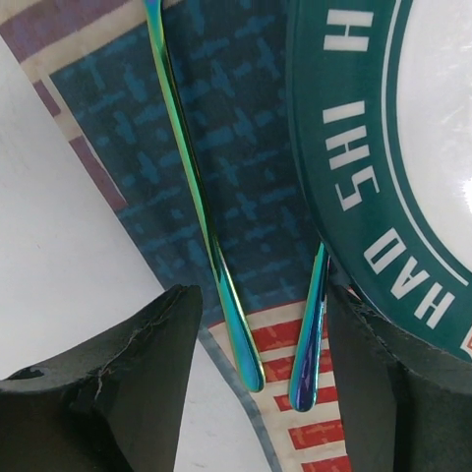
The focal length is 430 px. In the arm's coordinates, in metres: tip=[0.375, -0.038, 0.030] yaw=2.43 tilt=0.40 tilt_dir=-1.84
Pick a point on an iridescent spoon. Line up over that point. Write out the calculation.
Iridescent spoon: pixel (248, 363)
Where the gripper would land: (264, 280)
Error right in the picture ≈ -0.006 m
Error up in the picture ≈ -0.041 m
Picture right, in the arm's axes = (cos(yaw), sin(yaw)) = (cos(2.43), sin(2.43)) = (-0.757, 0.653)
Picture up, in the arm's axes = (-sin(yaw), cos(yaw)) = (-0.653, -0.757)
Move = error right × picture right + error up × picture up = -0.006 × (-0.757, 0.653) + (-0.041) × (-0.653, -0.757) = (0.031, 0.027) m
Goal = tip + move = (0.375, -0.038) + (0.031, 0.027) = (0.406, -0.011) m
Distance to move = √(0.031² + 0.027²) = 0.041 m
Lined up to begin with (within 0.02 m)? 0.041 ≥ 0.02, so no
